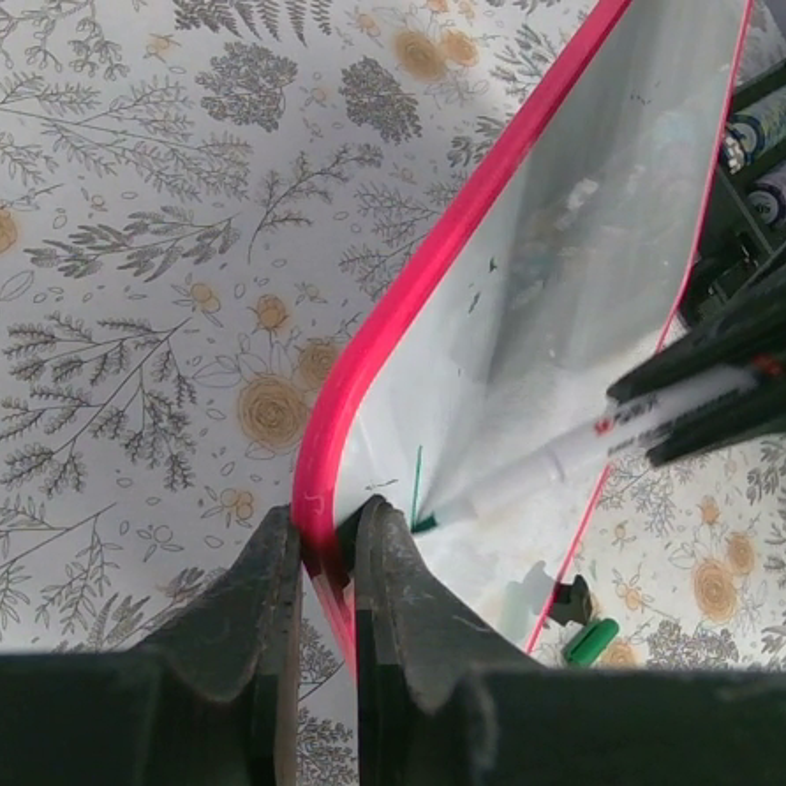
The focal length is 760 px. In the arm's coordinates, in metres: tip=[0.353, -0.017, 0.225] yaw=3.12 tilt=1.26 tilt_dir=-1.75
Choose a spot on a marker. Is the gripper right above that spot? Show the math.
Marker: pixel (633, 427)
Spot straight below the gripper: (130, 623)
Gap right in the image: about 0.059 m
Gap up in the image: about 0.022 m
Image right, in the arm's axes = (cos(yaw), sin(yaw)) = (cos(3.12), sin(3.12)) = (-1.000, 0.022)
Image up, in the arm's axes = (-sin(yaw), cos(yaw)) = (-0.022, -1.000)
Move = gap right * image right + gap up * image up = 0.059 * (-1.000, 0.022) + 0.022 * (-0.022, -1.000) = (-0.059, -0.021) m
Target = tip + move = (0.353, -0.017) + (-0.059, -0.021) = (0.294, -0.038) m
Distance to move = sqrt((-0.059)^2 + (-0.021)^2) = 0.063 m
Lined up (within 0.02 m)? 0.063 >= 0.02, so no
